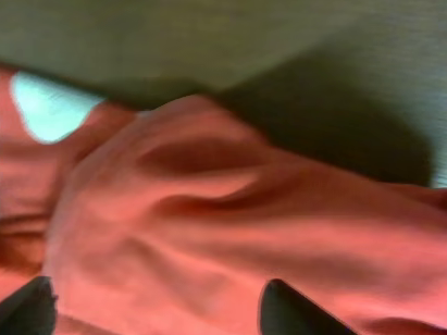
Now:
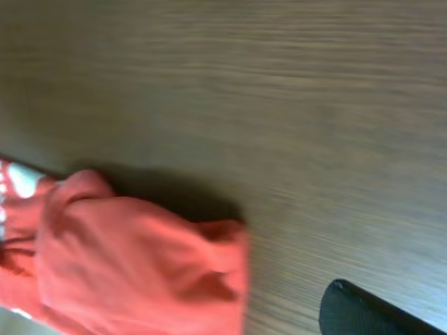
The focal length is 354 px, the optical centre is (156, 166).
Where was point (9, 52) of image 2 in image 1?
out of view
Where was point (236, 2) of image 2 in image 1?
out of view
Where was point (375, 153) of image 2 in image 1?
out of view
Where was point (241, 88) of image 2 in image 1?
out of view
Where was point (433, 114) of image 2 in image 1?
out of view
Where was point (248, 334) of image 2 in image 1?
out of view
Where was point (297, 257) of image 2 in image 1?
out of view
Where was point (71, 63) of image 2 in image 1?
out of view
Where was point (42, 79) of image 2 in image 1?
out of view
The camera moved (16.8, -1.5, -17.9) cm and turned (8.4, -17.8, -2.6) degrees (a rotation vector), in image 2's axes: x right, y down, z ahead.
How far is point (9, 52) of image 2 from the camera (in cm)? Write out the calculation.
Same point in image 1: out of view, so can't triangulate
Estimated depth ≈ 35.4 cm
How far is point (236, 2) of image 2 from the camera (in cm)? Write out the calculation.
Same point in image 1: out of view, so can't triangulate
Estimated depth ≈ 23.4 cm
